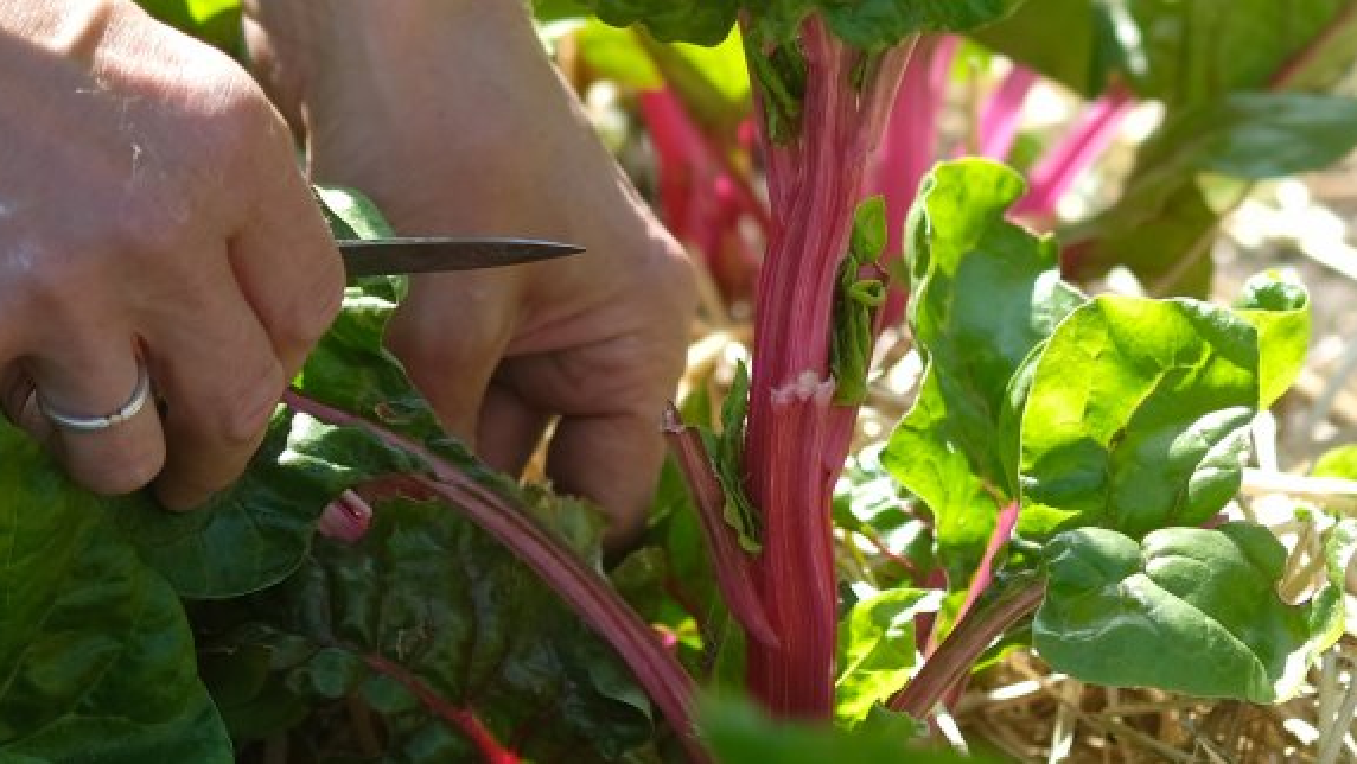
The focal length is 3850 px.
How far do you reckon the pink stem near x=805, y=380 is from the knife near x=361, y=264? Roughly is fine.
Answer: 111mm
